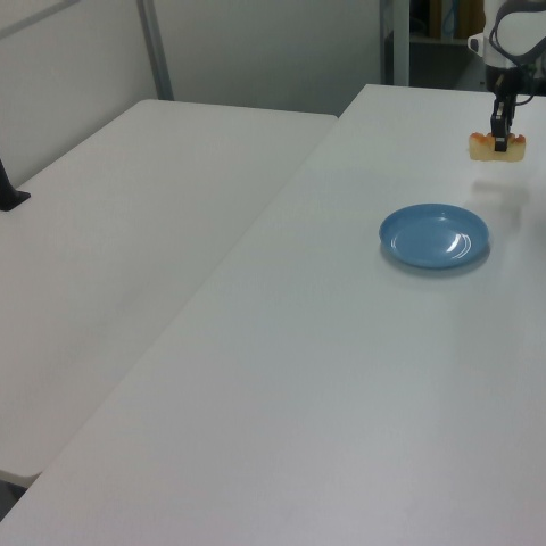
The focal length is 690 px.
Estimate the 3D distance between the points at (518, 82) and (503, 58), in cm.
6.1
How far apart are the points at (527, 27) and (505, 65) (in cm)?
16.7
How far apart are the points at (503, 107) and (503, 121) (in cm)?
3.0
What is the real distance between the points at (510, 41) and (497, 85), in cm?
18.1
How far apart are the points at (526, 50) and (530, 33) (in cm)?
2.9
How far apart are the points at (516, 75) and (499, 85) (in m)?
0.034
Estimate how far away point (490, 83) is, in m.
1.279
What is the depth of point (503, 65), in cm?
123.6
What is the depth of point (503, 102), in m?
1.288
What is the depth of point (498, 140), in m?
1.353
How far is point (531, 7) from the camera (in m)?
1.059
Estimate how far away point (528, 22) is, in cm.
106.5
